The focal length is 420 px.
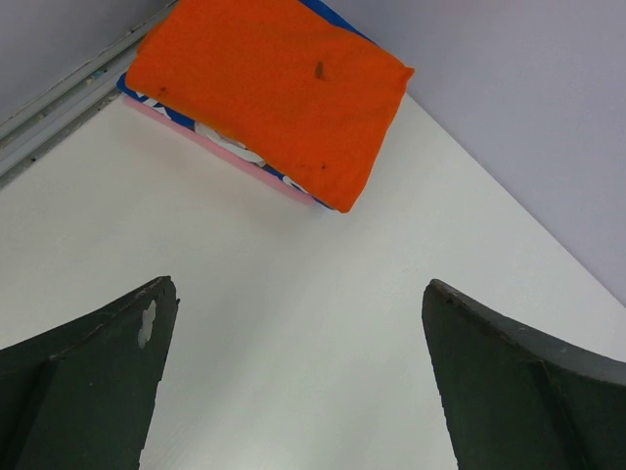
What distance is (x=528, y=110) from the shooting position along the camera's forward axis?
51.5 cm

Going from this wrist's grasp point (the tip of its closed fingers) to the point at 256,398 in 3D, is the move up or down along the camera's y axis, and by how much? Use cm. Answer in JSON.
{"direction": "down", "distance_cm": 12.9}

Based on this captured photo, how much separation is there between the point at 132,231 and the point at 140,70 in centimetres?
13.9

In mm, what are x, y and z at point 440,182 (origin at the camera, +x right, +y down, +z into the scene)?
(166, -68, 559)

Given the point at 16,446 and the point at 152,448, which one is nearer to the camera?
the point at 16,446

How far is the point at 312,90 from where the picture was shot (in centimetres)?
40.3

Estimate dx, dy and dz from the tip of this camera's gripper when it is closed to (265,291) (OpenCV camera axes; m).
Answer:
(-0.041, 0.036, 0.265)

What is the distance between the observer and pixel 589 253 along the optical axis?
0.622 meters

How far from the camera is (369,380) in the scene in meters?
0.435

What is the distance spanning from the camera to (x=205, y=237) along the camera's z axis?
0.403m

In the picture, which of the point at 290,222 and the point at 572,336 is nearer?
the point at 290,222

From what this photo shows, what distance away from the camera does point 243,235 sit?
1.376 ft

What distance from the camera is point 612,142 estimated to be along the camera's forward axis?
493mm

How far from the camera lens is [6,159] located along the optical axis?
1.154 ft

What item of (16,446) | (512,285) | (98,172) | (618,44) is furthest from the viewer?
(512,285)

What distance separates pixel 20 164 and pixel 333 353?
33.8cm

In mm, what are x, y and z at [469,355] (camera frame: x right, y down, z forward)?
(39, 30, 108)

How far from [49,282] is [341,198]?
258 millimetres

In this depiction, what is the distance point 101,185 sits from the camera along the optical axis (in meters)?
0.373

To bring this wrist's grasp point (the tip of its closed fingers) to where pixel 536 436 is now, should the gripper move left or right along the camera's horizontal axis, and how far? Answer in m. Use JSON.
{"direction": "right", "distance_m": 0.047}

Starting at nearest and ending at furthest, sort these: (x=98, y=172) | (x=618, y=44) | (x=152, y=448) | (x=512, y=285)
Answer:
(x=152, y=448)
(x=98, y=172)
(x=618, y=44)
(x=512, y=285)

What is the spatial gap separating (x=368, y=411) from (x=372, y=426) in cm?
1.4

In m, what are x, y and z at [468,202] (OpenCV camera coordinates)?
(0.206, -0.044, 0.570)

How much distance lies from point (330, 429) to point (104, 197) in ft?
0.988

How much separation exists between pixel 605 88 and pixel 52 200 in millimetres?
559

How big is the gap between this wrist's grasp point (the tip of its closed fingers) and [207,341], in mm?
256

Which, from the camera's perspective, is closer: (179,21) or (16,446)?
(16,446)
